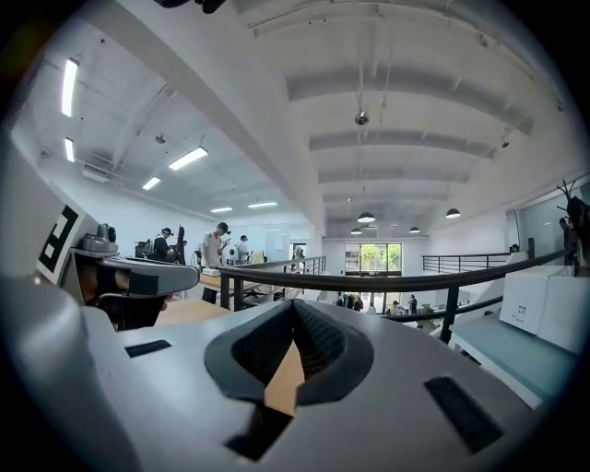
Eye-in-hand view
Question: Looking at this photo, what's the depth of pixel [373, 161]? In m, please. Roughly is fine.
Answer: approximately 3.60 m

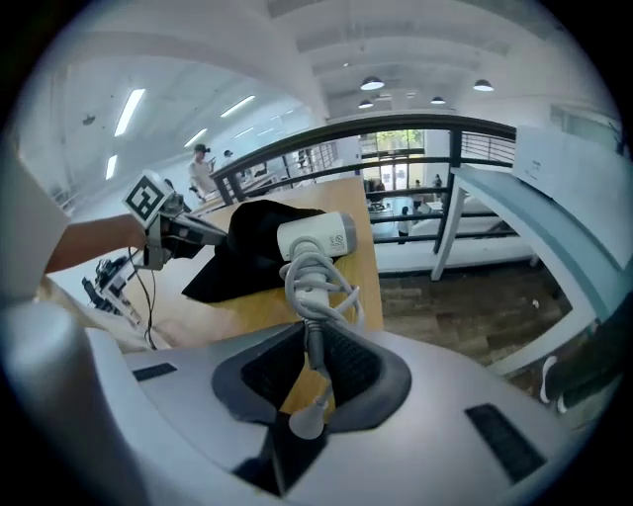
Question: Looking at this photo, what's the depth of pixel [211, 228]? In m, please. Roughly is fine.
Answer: approximately 0.24 m

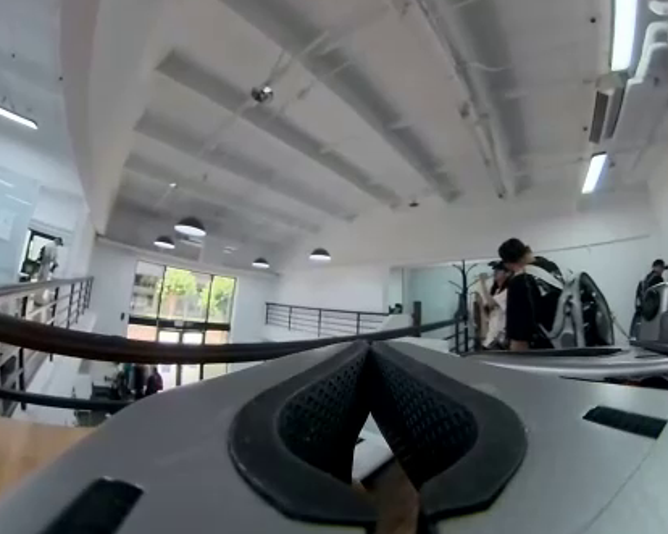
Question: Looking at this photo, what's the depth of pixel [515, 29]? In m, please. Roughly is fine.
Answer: approximately 1.24 m

